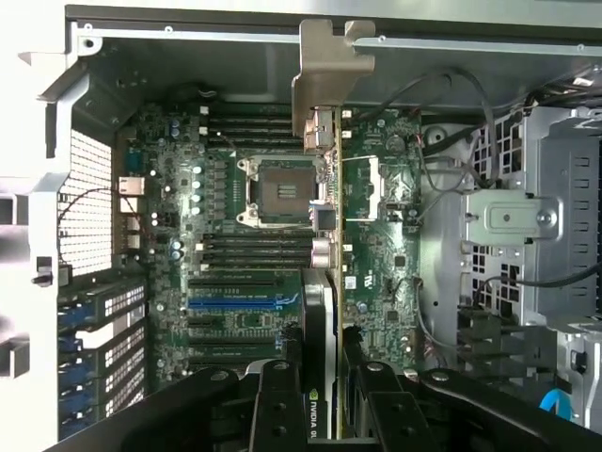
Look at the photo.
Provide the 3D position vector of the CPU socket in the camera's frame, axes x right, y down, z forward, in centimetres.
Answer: [-1.7, -4.8, 38.7]
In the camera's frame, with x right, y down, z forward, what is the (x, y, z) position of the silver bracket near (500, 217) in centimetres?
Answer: [17.4, -1.2, 31.9]
